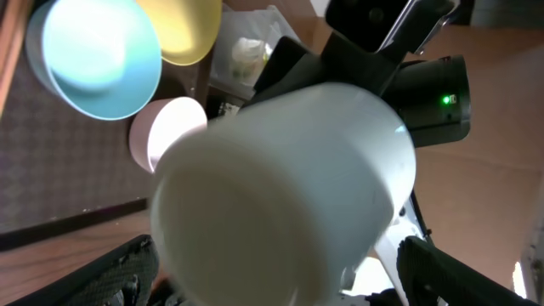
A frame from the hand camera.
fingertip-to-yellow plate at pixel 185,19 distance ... 39.4 cm
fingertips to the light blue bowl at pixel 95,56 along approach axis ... 23.1 cm
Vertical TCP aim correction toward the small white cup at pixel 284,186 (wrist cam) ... up
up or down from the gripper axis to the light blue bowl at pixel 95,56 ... up
